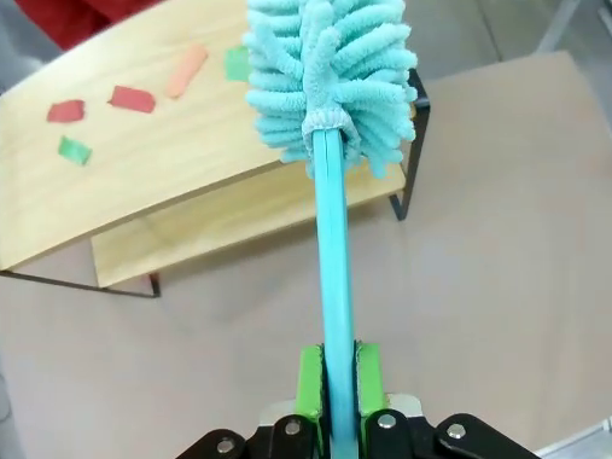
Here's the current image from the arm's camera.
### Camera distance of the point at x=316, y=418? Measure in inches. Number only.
4.3

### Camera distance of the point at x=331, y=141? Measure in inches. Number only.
5.3

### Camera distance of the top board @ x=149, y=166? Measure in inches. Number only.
12.9

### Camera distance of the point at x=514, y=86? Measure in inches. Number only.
25.4

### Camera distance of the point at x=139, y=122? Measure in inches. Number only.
13.3

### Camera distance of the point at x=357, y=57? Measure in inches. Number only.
5.2

